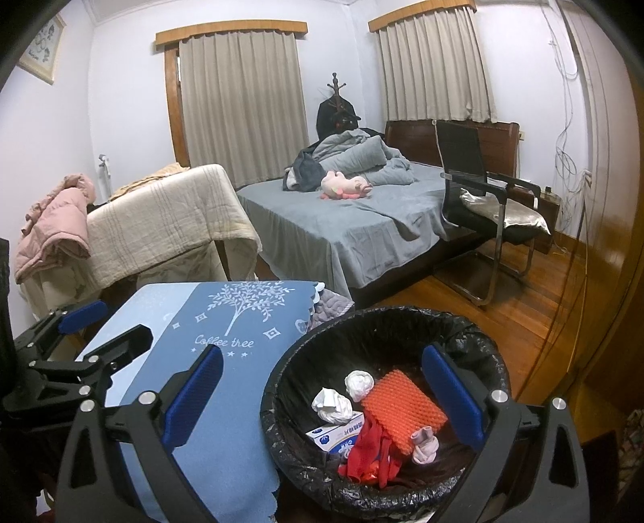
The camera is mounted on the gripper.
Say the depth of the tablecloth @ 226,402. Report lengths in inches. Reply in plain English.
About 12.4 inches.

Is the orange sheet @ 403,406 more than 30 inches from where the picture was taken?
No

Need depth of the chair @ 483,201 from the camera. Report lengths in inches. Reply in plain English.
Roughly 43.3 inches.

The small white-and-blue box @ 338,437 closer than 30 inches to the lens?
Yes

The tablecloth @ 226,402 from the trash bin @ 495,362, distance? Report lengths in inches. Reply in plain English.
Roughly 15.6 inches in a straight line.

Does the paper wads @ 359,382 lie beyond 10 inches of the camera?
Yes

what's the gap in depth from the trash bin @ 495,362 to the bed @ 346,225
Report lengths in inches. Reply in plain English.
It's 29.5 inches deeper.

